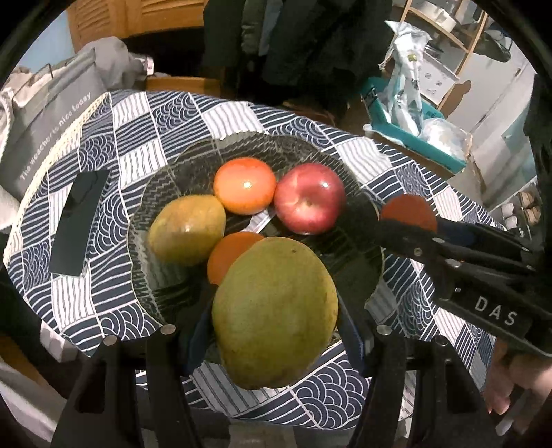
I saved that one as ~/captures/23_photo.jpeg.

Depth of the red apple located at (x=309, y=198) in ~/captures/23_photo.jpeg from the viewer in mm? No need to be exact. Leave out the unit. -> 189
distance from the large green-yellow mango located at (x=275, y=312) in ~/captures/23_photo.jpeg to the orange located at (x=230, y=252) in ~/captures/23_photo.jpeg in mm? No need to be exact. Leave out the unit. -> 95
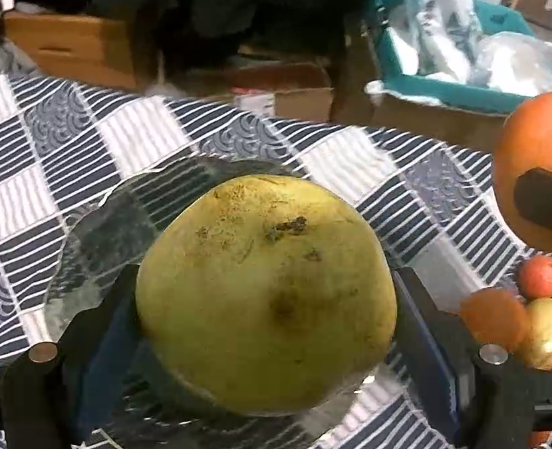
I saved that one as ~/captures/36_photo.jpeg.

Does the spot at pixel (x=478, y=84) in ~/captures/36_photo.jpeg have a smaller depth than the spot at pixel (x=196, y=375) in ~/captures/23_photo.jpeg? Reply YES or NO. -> NO
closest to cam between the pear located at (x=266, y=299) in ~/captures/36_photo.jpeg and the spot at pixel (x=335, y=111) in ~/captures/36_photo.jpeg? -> pear located at (x=266, y=299) in ~/captures/36_photo.jpeg
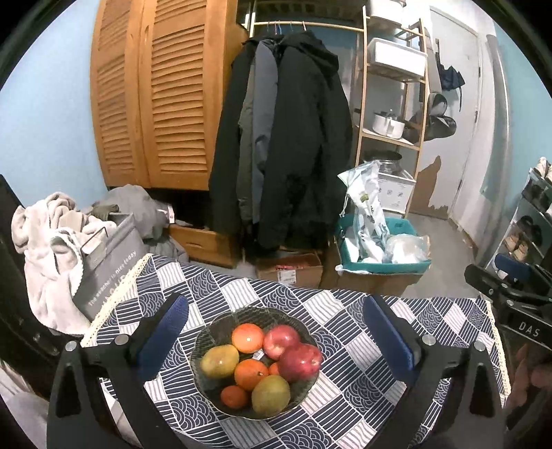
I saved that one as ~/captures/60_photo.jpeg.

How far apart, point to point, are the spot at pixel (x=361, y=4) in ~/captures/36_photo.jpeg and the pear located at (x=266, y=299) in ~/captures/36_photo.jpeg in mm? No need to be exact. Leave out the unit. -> 653
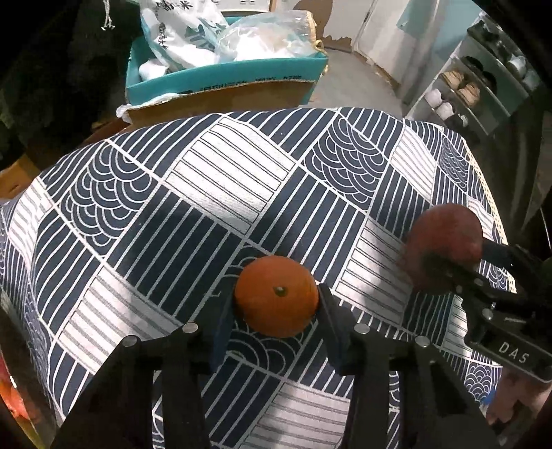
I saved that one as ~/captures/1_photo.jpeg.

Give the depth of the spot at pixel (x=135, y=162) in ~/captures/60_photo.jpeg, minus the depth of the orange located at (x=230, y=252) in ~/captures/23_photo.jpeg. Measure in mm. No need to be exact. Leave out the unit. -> 601
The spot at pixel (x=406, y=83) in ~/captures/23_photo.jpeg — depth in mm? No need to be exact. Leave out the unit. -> 355
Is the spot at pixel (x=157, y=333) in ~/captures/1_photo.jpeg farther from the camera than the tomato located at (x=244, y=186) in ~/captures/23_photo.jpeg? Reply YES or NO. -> NO
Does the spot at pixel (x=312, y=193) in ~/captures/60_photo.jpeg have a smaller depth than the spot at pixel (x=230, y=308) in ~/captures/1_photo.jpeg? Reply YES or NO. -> NO
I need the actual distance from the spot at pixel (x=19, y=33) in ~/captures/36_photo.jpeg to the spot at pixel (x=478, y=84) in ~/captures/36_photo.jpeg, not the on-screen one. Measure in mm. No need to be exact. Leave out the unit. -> 934
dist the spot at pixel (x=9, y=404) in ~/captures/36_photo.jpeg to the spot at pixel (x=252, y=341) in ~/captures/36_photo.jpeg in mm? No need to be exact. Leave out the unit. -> 50
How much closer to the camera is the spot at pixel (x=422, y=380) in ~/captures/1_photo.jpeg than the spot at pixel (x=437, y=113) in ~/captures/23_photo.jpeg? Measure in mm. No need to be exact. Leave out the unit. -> 467
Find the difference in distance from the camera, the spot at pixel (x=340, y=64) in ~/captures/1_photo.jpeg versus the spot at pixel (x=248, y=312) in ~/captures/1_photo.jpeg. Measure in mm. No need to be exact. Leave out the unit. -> 903
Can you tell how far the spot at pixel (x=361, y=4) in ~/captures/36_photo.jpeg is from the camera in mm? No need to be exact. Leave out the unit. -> 595
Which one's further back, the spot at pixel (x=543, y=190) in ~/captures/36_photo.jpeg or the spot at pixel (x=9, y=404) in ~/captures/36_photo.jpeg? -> spot at pixel (x=543, y=190) in ~/captures/36_photo.jpeg
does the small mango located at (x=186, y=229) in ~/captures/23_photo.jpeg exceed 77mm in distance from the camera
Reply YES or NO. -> YES
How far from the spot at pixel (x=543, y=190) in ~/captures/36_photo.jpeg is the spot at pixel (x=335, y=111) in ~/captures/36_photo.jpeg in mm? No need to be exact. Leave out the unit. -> 682
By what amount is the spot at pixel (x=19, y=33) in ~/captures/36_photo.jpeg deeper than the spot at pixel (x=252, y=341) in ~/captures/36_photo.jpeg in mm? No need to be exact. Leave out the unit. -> 621
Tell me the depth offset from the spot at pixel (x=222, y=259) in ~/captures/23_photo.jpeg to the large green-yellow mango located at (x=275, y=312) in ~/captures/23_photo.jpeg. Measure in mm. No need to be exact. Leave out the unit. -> -86
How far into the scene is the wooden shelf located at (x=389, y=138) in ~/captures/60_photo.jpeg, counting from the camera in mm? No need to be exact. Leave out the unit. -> 727
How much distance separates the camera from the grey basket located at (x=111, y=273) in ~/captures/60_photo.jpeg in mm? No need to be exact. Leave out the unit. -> 454
